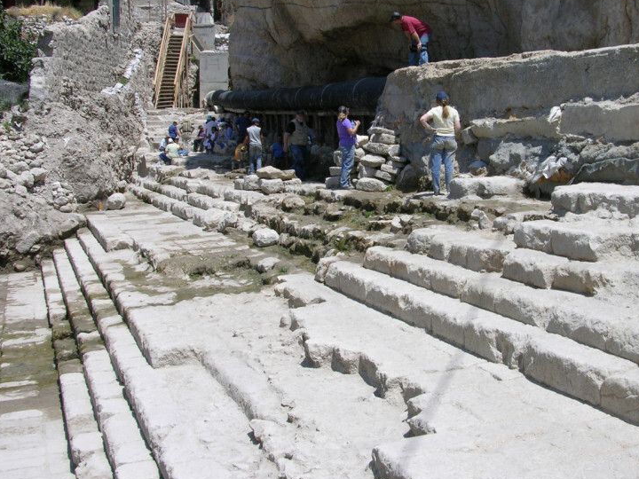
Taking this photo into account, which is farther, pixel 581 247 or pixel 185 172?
pixel 185 172

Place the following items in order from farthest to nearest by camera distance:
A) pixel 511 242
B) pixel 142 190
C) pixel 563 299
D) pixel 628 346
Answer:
1. pixel 142 190
2. pixel 511 242
3. pixel 563 299
4. pixel 628 346

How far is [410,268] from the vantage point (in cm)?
564

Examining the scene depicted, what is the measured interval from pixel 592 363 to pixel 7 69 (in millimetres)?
12075

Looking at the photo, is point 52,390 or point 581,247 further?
point 52,390

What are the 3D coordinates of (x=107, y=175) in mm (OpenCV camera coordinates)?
(-4086, -1256, 13951)

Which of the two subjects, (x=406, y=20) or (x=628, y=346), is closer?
(x=628, y=346)

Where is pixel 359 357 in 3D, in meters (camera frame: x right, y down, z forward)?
(0.26, 0.75, 4.53)

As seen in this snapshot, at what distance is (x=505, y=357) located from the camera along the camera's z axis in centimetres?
400

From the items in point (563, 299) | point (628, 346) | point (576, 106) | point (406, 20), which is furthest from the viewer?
point (406, 20)

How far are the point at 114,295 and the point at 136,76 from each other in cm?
1319

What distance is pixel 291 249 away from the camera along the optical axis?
26.5 feet

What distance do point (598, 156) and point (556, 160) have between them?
0.56m

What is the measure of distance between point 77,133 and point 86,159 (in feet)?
1.64

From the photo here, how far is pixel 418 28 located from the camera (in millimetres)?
10220

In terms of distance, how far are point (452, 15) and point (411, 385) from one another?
9.64 meters

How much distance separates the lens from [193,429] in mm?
4263

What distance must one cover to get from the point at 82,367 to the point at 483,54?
27.9ft

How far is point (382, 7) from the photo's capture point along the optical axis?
42.9ft

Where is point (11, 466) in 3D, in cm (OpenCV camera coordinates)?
(-203, 149, 492)

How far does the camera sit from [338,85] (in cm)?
1238

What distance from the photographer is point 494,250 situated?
5135 mm

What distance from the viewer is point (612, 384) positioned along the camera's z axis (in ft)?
10.6
